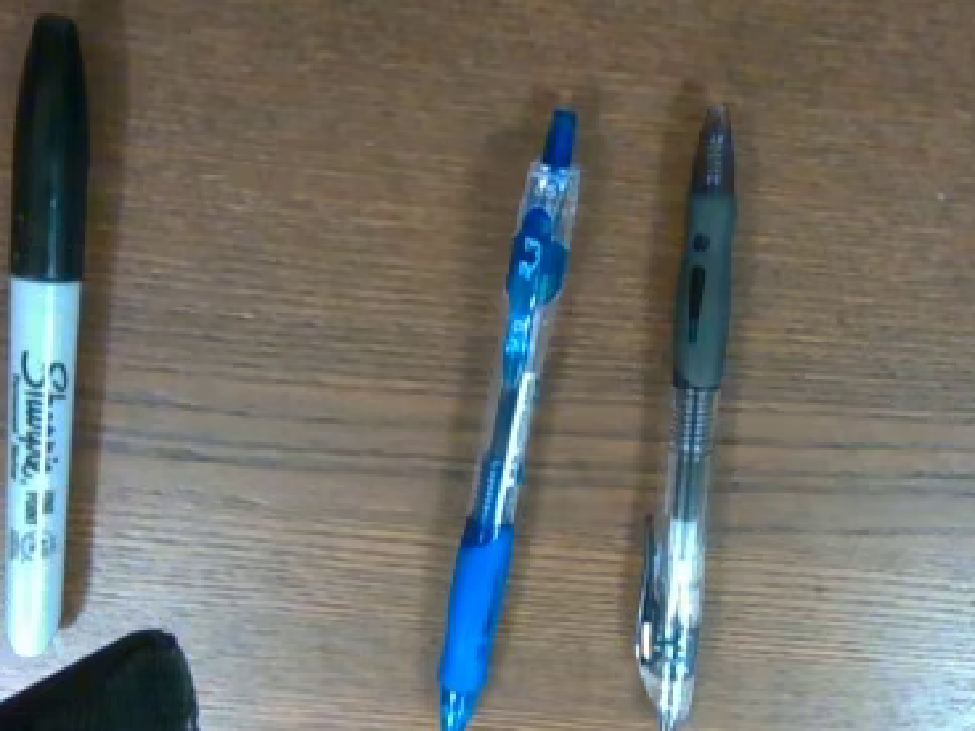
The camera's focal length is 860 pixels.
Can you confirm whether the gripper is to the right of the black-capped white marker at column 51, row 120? Yes.
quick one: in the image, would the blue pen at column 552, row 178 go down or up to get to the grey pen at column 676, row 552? Down.
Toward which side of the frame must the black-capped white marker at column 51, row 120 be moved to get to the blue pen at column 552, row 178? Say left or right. Right.
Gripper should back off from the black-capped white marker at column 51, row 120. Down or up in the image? Down.
